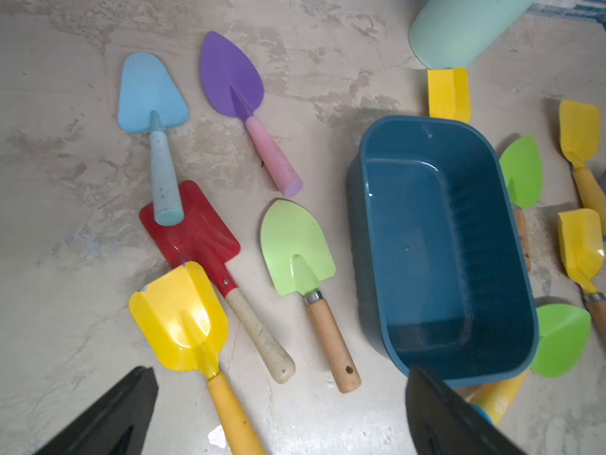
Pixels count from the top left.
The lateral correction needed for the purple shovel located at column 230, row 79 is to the left.
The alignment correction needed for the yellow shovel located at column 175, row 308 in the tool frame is 3.9in left and 3.2in down.
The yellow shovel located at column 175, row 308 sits 9.6in from the camera.
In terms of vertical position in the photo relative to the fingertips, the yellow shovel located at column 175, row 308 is further up.
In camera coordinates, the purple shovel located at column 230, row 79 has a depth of 12.6in.
